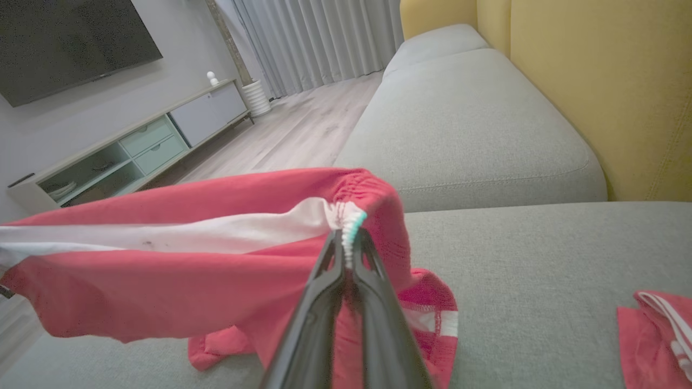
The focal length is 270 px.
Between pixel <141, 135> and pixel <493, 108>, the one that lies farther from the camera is pixel <141, 135>.
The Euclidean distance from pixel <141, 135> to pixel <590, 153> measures 2429 mm.
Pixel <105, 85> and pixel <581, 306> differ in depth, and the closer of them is pixel <581, 306>.
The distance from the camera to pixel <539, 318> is 229 mm.
